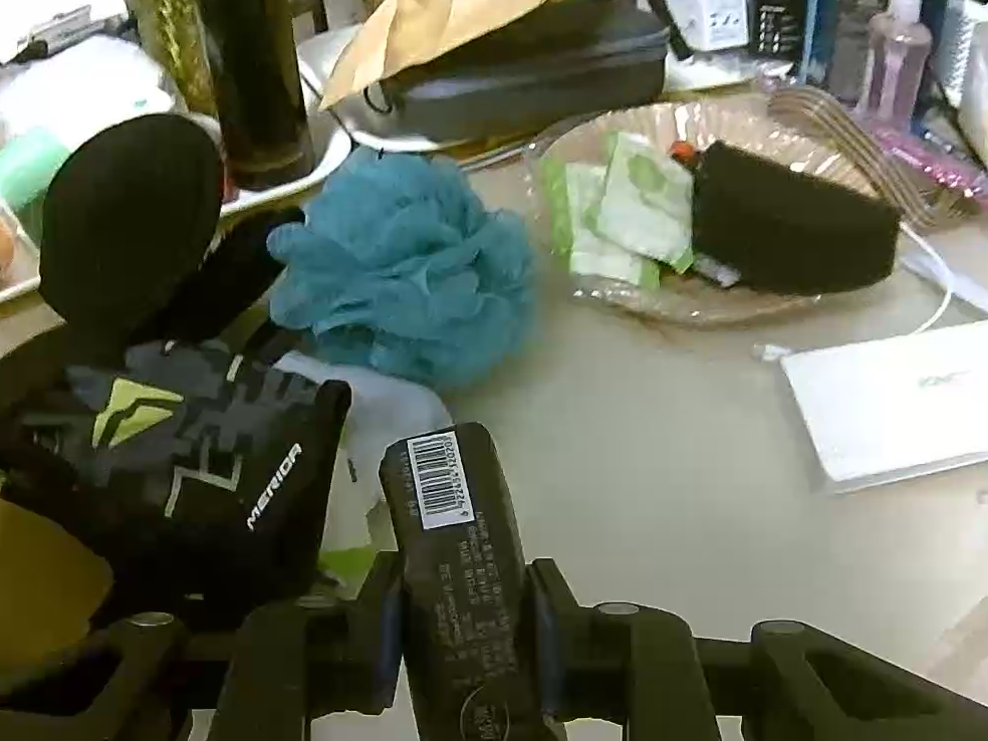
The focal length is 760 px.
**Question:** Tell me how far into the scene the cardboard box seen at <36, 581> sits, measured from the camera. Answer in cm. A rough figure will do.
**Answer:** Approx. 27cm

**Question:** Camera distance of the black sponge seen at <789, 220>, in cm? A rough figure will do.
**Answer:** Approx. 37cm

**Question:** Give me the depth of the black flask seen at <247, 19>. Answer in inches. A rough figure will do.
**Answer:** Approx. 17in

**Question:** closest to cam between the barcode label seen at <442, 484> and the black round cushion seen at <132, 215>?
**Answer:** The barcode label

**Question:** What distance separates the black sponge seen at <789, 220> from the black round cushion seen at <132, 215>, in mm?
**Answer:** Approx. 333mm

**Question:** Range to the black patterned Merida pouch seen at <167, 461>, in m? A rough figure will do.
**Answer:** Approx. 0.28m

